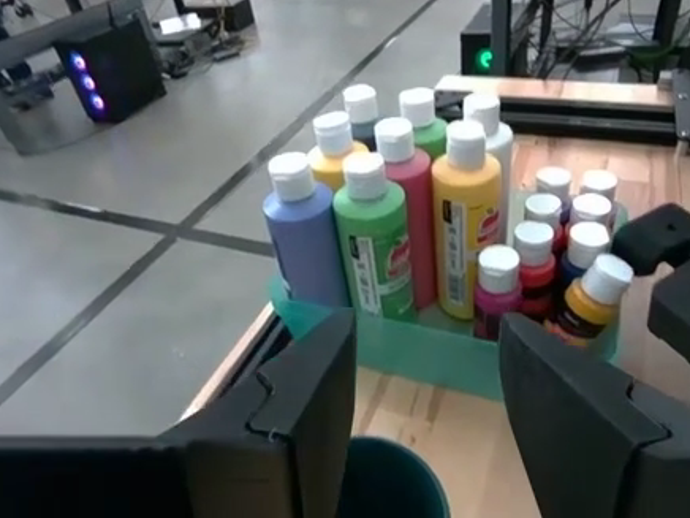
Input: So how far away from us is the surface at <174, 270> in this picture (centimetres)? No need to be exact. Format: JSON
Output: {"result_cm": 193}
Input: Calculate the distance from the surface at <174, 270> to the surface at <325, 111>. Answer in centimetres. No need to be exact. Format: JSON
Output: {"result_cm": 133}
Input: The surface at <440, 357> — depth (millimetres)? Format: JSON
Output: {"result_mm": 355}
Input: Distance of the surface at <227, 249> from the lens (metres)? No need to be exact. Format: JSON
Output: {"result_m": 1.97}
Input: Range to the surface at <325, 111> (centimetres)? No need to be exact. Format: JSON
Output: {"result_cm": 281}
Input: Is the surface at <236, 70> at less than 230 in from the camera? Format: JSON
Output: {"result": true}
